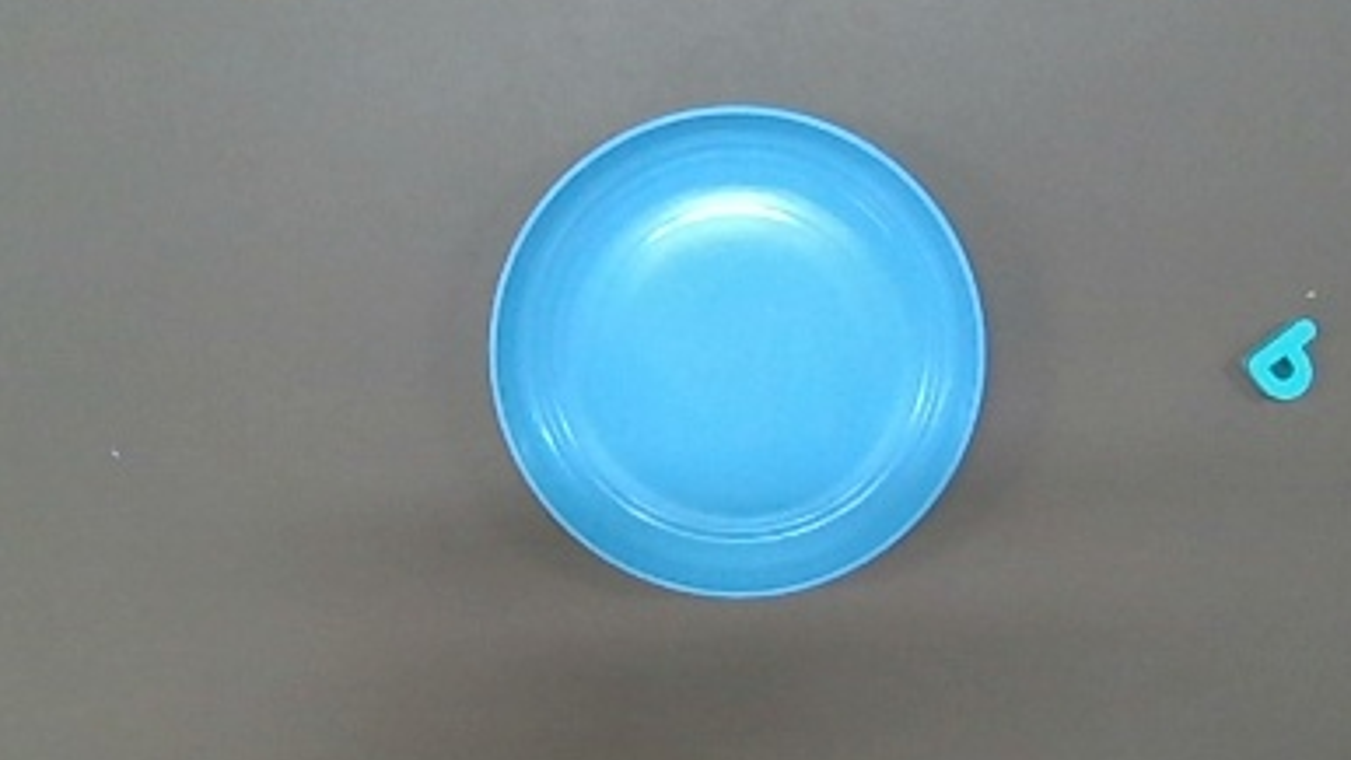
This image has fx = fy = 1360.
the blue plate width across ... 20 cm
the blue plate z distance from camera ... 56 cm
